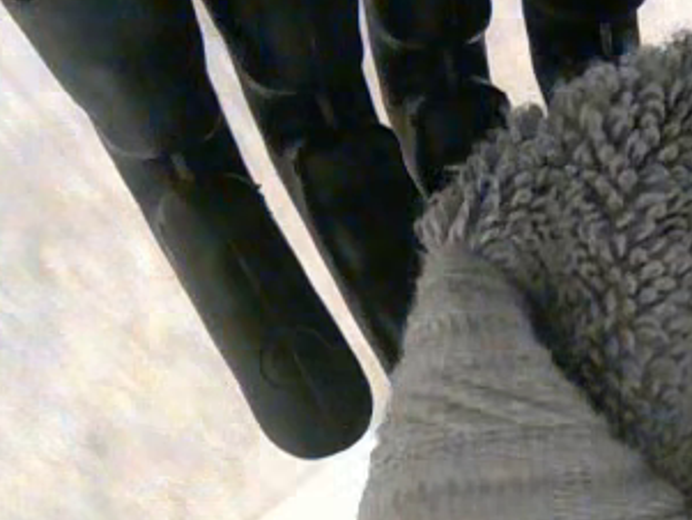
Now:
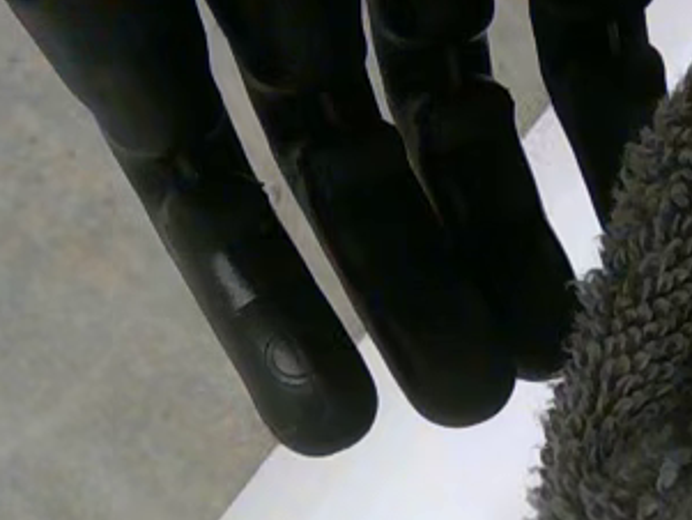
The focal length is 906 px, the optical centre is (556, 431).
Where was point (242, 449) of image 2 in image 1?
out of view
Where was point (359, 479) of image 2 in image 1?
out of view
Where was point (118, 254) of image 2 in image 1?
out of view
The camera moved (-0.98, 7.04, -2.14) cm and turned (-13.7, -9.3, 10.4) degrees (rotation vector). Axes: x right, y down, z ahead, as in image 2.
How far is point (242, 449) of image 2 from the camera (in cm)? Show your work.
Same point in image 1: out of view, so can't triangulate
Estimated depth: about 60.7 cm
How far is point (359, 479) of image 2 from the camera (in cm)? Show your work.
Same point in image 1: out of view, so can't triangulate
Estimated depth: about 43.3 cm
